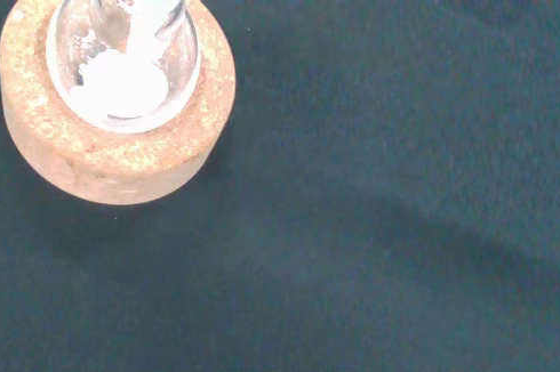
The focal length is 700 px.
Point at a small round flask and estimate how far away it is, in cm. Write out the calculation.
Pixel: (124, 59)
Opposite edges: (48, 66), (199, 66)
Size in pixels = 199 − 48 = 151 px
True size ≈ 4.9 cm
Distance from the camera = focal length × true size / size in pixels = 700 × 4.9 / 151 = 22.7 cm
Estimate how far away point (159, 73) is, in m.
0.225
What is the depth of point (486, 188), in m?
0.291
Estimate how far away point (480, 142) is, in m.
0.297
